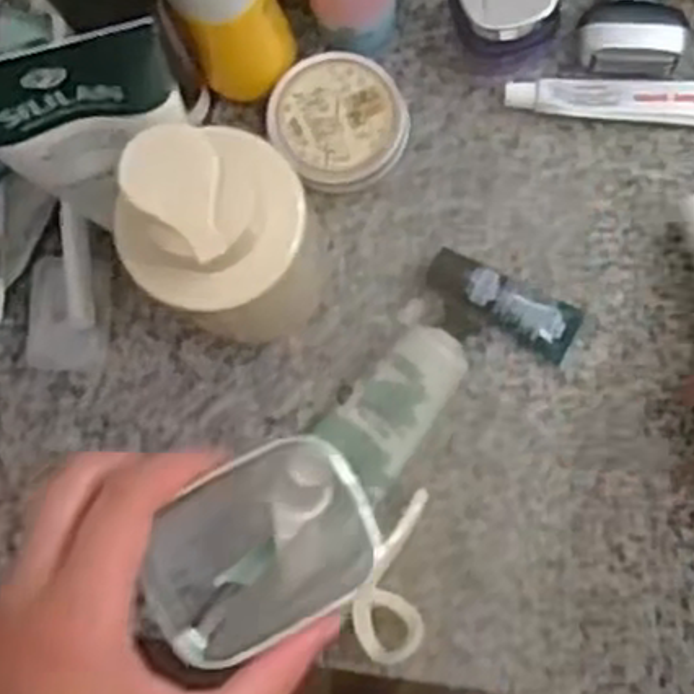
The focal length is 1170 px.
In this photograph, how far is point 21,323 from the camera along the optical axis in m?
0.61

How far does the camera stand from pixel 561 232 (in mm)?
594

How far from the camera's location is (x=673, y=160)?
0.60 metres

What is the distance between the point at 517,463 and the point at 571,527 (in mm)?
41

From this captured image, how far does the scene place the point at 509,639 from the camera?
22.45 inches

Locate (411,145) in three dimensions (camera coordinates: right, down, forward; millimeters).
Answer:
(35, -106, 610)

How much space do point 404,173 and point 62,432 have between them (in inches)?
8.45

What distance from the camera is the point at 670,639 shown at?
568 mm

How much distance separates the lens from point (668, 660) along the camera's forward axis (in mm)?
566

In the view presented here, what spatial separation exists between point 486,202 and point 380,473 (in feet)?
0.49

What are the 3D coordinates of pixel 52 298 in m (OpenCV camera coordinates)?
(-0.141, -0.025, 0.591)

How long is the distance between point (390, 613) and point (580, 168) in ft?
0.80

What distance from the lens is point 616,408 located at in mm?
584

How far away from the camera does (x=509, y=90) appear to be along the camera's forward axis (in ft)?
1.96

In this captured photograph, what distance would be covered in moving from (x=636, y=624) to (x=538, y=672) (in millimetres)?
53

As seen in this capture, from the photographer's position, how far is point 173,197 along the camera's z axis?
0.41 m

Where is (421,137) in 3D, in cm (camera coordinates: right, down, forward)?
(4.0, -11.1, 61.0)
